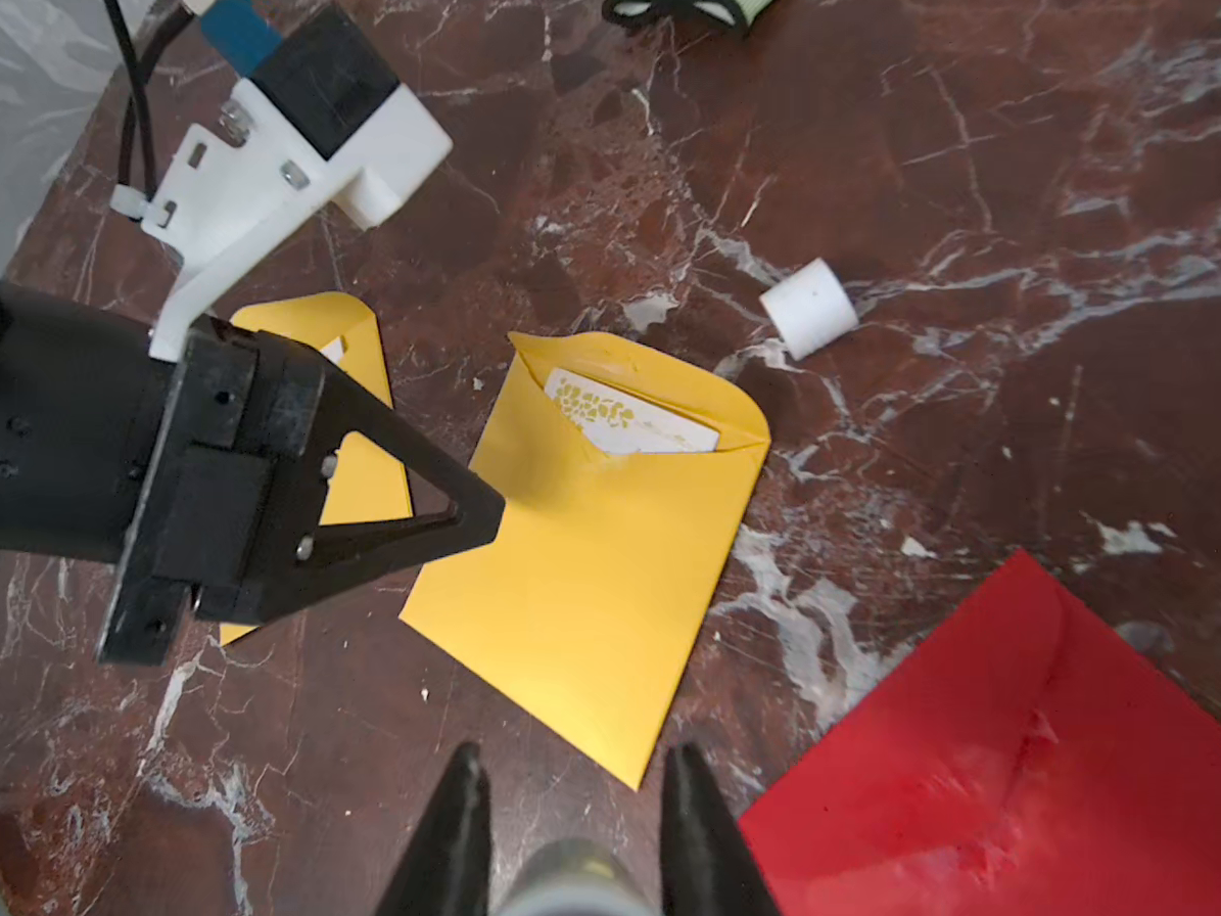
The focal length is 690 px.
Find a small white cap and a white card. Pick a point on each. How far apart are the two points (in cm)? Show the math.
Small white cap: at (808, 307), depth ≈ 21.5 cm
White card: at (624, 421), depth ≈ 25.1 cm
Gap across the image ≈ 6.5 cm
Depth gap = 25.1 − 21.5 = 3.6 cm
Distance = √(gap across the image² + depth gap²) = √(6.5² + 3.6²) = 7.4 cm
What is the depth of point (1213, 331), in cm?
18.6
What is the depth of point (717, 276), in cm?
25.8
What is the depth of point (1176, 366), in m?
0.187
